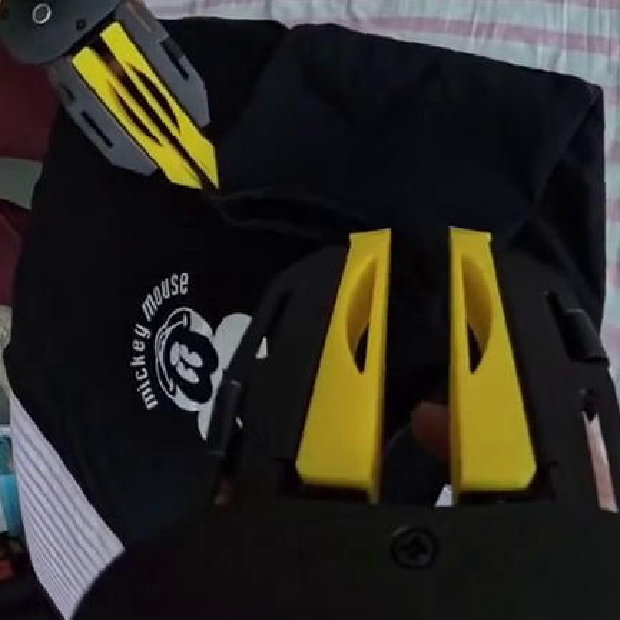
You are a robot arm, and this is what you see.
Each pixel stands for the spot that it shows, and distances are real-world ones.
The segment joining point <169, 265> and point <209, 43> has a length of 253 mm.
Point <113, 206> lies at a distance from point <139, 282> of about 118 mm.
The depth of point <139, 282> is 438 mm.
Point <155, 421> is at a depth of 429 mm.
Looking at point <113, 206> and point <209, 43>, what sits nearer the lens is point <209, 43>.
Behind point <556, 9>, at a greater camera distance, sits point <291, 40>, by 114 mm.
The vector from point <556, 9> to point <291, 40> has a length of 233 mm.
Along the camera's viewing axis, point <169, 265> is 408 mm out.
